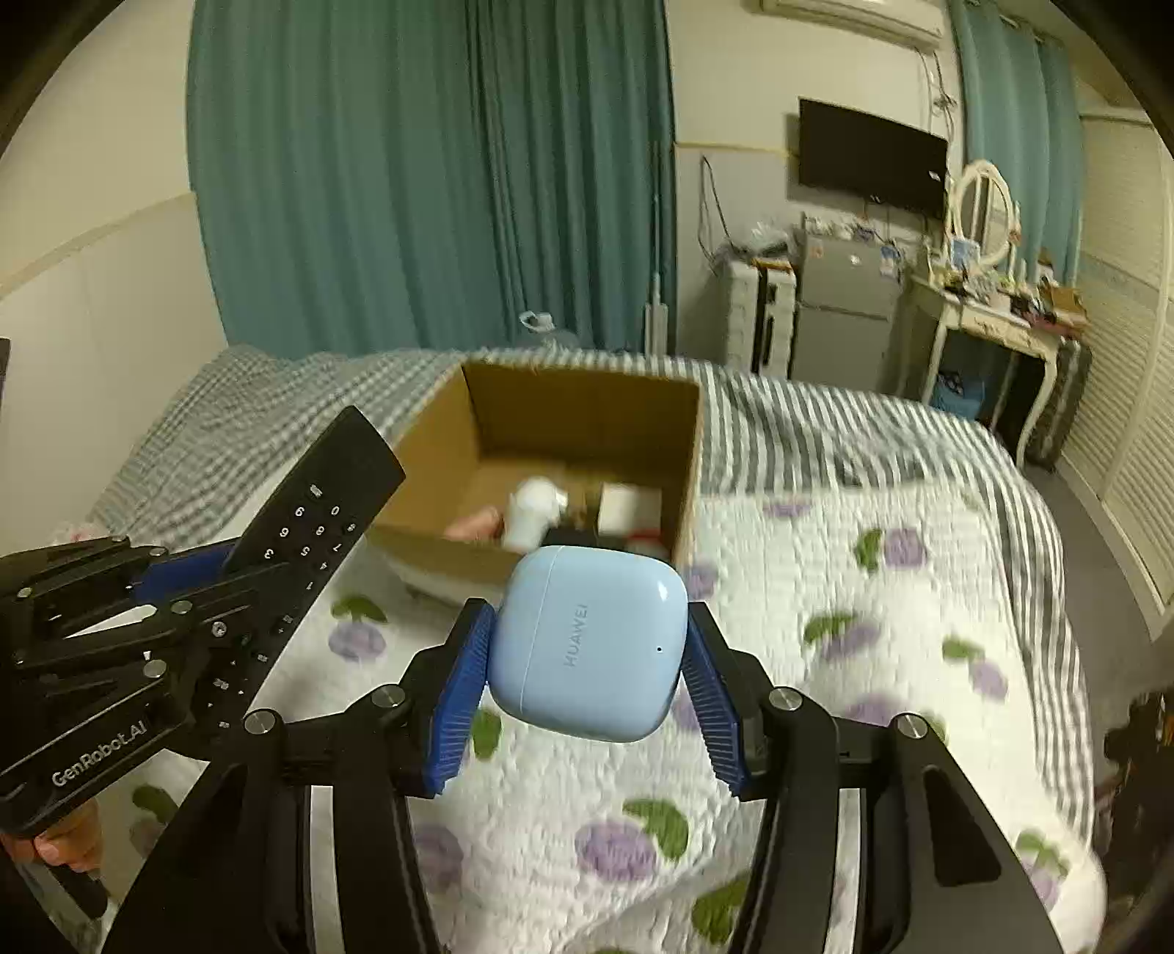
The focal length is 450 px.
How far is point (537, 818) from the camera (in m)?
0.22
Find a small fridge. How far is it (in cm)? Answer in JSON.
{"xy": [850, 282], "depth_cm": 140.1}
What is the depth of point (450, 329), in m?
1.84
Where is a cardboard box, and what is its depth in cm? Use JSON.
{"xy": [499, 425], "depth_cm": 43.9}
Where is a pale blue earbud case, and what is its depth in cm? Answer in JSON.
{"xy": [588, 637], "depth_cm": 10.0}
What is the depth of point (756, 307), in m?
1.56
